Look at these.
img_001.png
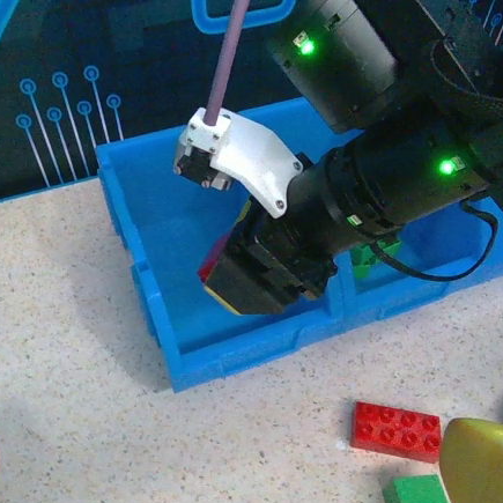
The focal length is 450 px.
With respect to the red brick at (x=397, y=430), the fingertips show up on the left side of the frame.
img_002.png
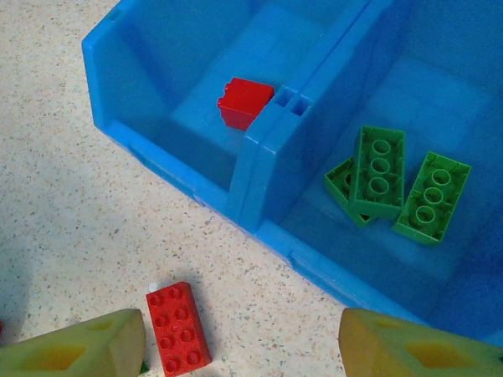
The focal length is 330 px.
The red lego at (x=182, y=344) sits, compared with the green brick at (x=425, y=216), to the left in the photo.
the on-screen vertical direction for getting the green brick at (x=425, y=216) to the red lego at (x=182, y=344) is down
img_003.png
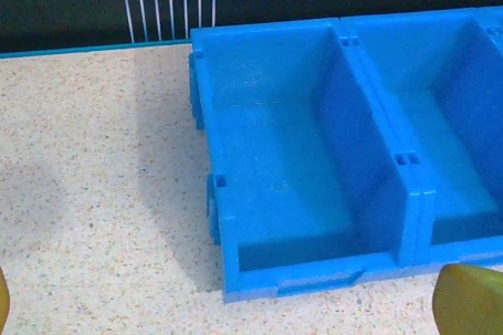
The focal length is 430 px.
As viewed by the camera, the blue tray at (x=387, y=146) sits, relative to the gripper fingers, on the right.
